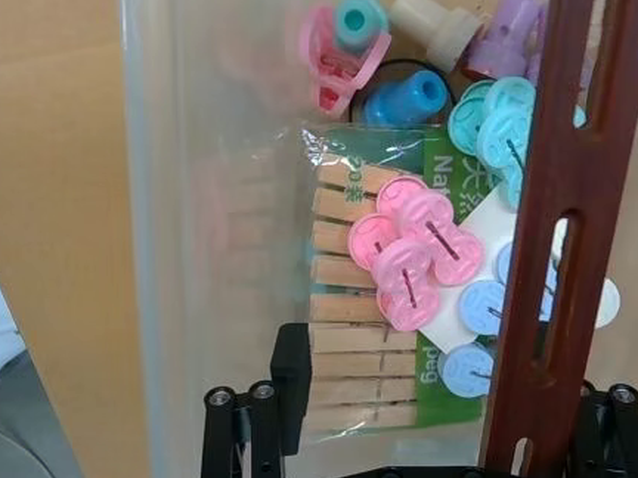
Operator: Give me the depth of the point at (107, 36). (Unit: cm)
Robot: 29.9cm.
Operator: Would the point at (49, 258) be farther from the viewpoint than the point at (517, 56)? Return a boolean.
Robot: True
Operator: the point at (423, 47) or the point at (58, 233) nearer to camera
Robot: The point at (423, 47).
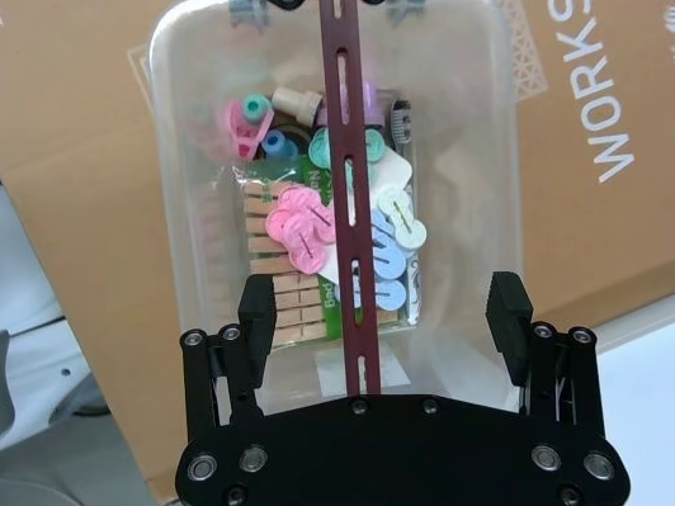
Operator: Give me the depth of the point at (382, 483). (Unit: cm)
Robot: 10.7cm.
Operator: Would the point at (33, 85) be farther from the viewpoint than the point at (404, 408)? Return a boolean.
Robot: True
